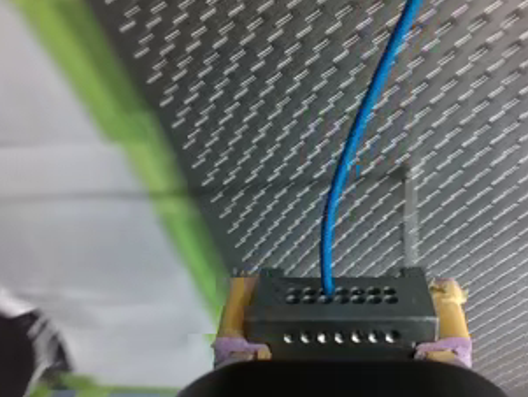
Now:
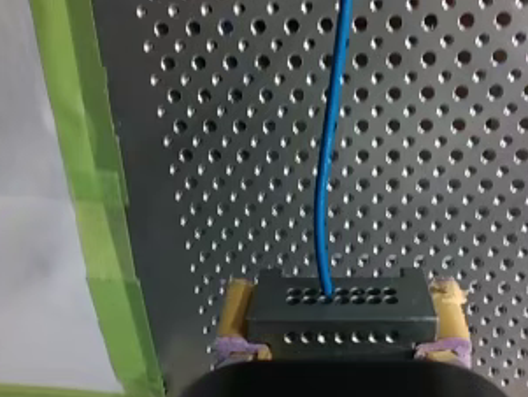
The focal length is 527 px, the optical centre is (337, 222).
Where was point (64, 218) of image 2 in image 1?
[198, 317]
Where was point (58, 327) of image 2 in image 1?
[202, 365]
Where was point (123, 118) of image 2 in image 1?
[229, 273]
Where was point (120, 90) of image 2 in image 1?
[225, 261]
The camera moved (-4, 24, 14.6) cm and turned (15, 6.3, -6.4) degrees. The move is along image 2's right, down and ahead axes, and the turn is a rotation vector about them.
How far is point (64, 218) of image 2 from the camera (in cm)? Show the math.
In image 1: (198, 317)
Lens distortion: small
Without the rotation = (198, 317) rotated by (-15, -6.3, 6.4) degrees = (99, 455)
Disparity in y = 455 − 218 = 237 px
Pixels from centre = 455 − 222 = 233 px
Depth = (focal length × move down − pixels from centre × move ahead) / disparity = (527 × 24 − 233 × 14.6) / 237 = (12648 − 3401.8) / 237 = 9246.2 / 237 = 39.0 cm
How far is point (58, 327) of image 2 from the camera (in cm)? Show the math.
In image 1: (202, 365)
Lens distortion: small
Without the rotation = (202, 365) rotated by (-15, -6.3, 6.4) degrees = (92, 515)
Disparity in y = 515 − 327 = 188 px
Pixels from centre = 515 − 222 = 293 px
Depth = (focal length × move down − pixels from centre × move ahead) / disparity = (527 × 24 − 293 × 14.6) / 188 = (12648 − 4277.8) / 188 = 8370.2 / 188 = 44.5 cm
